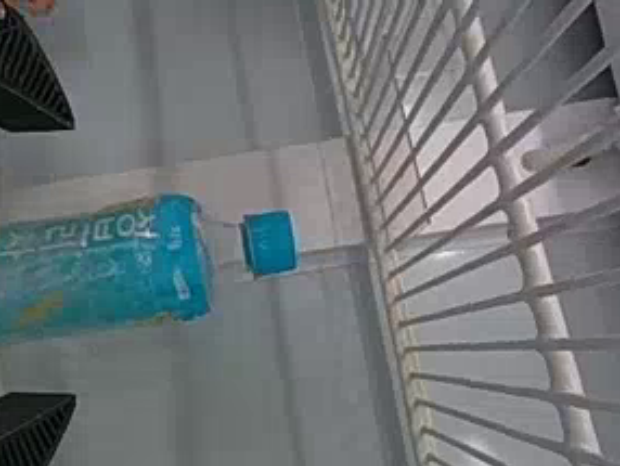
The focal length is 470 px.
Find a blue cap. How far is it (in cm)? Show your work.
Position in the image: (272, 241)
Edge pixels: (265, 211), (274, 273)
Span in the image = √((274 - 265)² + (273 - 211)²) = 63 px
Actual span ≈ 3.1 cm
Depth = focal length · actual span / span in the image = 470 · 3.1 / 63 = 23.1 cm
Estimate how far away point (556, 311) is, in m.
0.154
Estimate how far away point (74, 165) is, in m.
0.379
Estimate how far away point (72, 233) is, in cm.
21.8
